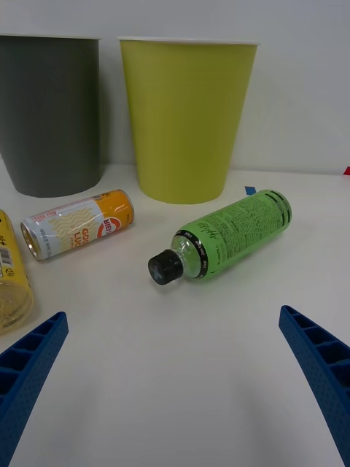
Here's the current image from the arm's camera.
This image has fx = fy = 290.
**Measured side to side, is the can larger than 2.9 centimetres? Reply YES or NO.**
YES

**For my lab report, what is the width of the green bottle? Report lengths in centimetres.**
6.0

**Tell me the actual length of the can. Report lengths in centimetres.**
13.7

